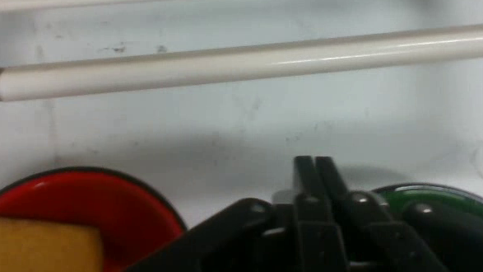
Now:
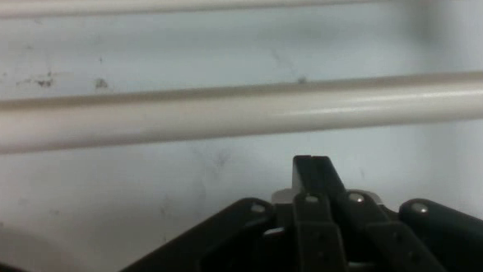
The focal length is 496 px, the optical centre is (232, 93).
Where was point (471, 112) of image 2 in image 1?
[432, 53]
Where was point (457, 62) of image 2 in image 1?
[450, 21]
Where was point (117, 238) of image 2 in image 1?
[181, 161]
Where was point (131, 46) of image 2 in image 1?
[182, 19]
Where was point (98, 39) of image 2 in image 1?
[157, 15]
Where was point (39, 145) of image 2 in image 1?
[134, 84]
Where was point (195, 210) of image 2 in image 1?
[237, 141]
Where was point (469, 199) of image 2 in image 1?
[453, 129]
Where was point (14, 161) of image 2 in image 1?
[101, 107]
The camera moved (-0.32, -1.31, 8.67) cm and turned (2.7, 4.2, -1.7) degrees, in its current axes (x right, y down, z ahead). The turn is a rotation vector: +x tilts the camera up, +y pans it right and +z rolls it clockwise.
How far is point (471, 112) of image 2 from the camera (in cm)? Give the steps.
Match in image 1: (432, 53)
Lens distortion: small
With the camera's turn undone = (432, 53) rotated by (-2.7, -4.2, 1.7) degrees = (391, 82)
Shift in x = 391 − 471 = -80 px
Pixels from centre = 391 − 232 = 159 px
Depth = (focal length × move right − pixels from centre × move ahead) / shift = (496 × (-0.32) − 159 × 8.67) / (-80) = (-158.72 − 1378.53) / (-80) = -1537.25 / (-80) = 19.2 cm
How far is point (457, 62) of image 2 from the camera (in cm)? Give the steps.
Match in image 1: (450, 21)
Lens distortion: small
With the camera's turn undone = (450, 21) rotated by (-2.7, -4.2, 1.7) degrees = (408, 52)
Shift in x = 408 − 457 = -49 px
Pixels from centre = 408 − 232 = 176 px
Depth = (focal length × move right − pixels from centre × move ahead) / shift = (496 × (-0.32) − 176 × 8.67) / (-49) = (-158.72 − 1525.92) / (-49) = -1684.64 / (-49) = 34.4 cm
